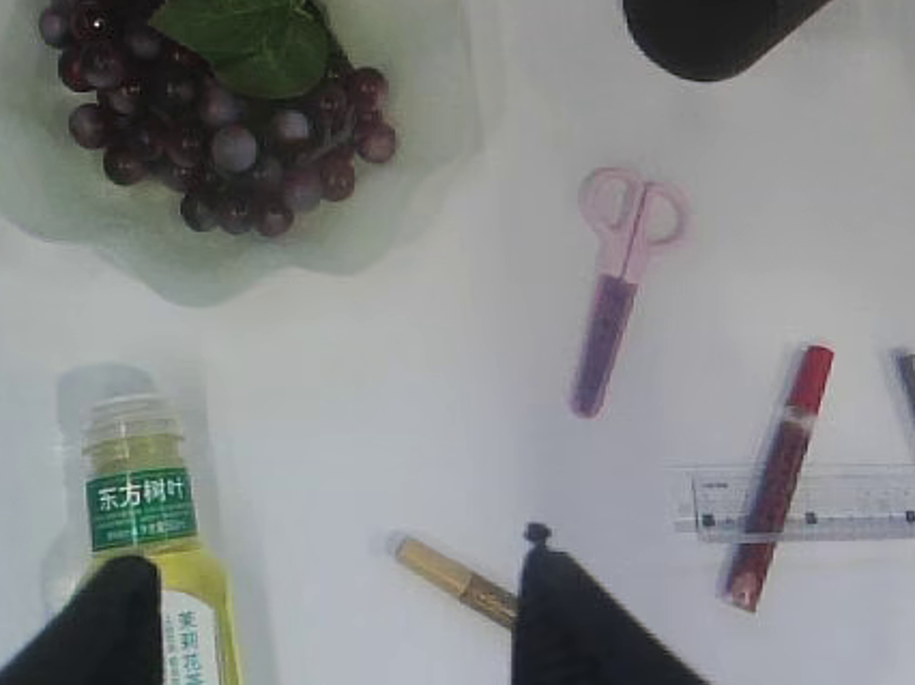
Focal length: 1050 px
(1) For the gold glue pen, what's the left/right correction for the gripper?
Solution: The left/right gap between the gripper fingers and the gold glue pen measures 6.7 cm to the right.
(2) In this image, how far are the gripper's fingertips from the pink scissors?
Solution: From the fingertips, the distance to the pink scissors comes to 43.1 cm.
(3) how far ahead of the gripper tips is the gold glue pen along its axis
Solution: The gripper's remaining advance to be level with the gold glue pen is 28.5 cm.
